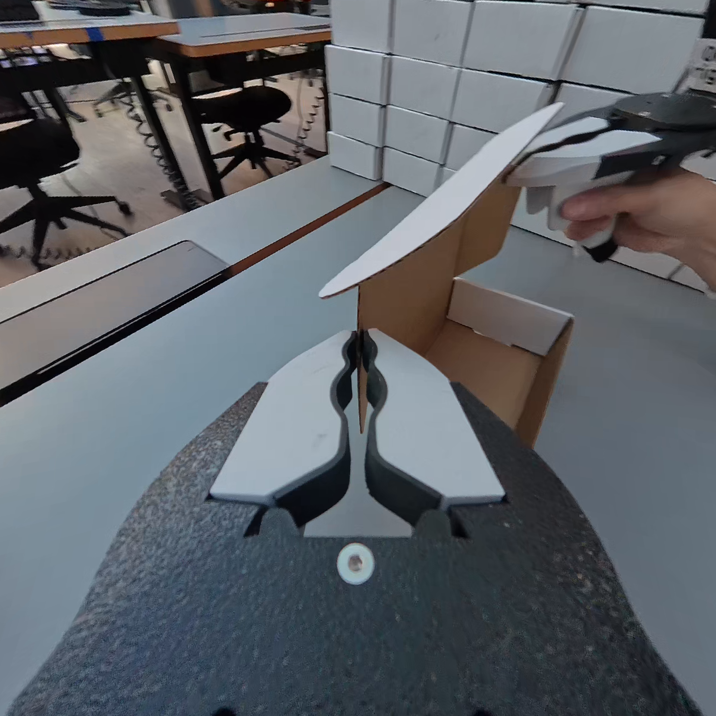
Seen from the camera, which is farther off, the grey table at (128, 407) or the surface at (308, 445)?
the grey table at (128, 407)
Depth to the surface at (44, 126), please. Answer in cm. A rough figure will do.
~131 cm
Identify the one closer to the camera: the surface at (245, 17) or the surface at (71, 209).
the surface at (71, 209)
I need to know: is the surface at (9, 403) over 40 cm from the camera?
no
